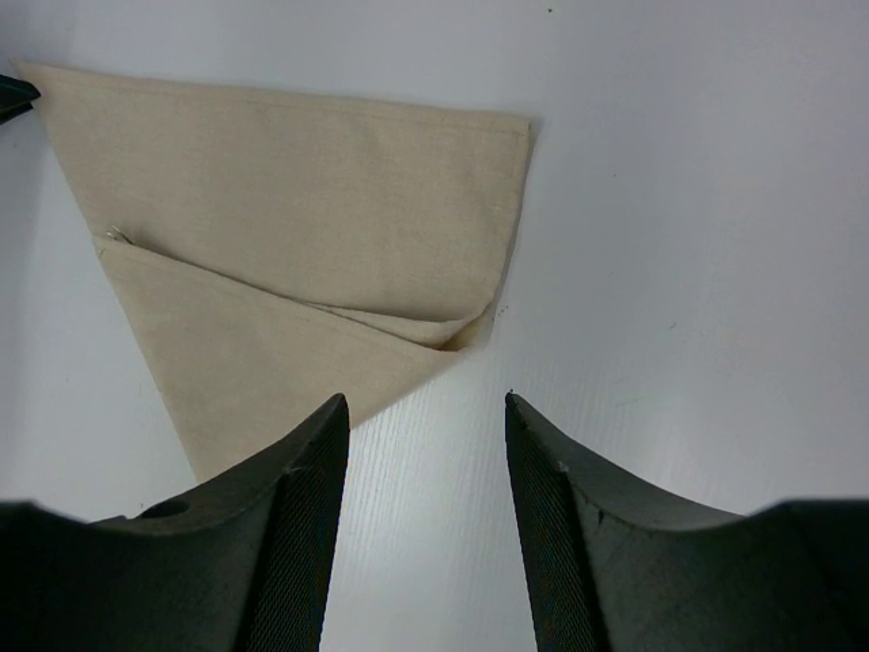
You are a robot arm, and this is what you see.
To line the gripper up with the tan cloth napkin at [306, 247], it needs to move 0.091 m left.
Counting only the direction the gripper points, the tan cloth napkin at [306, 247] is ahead of the jaw tips by 0.224 m.
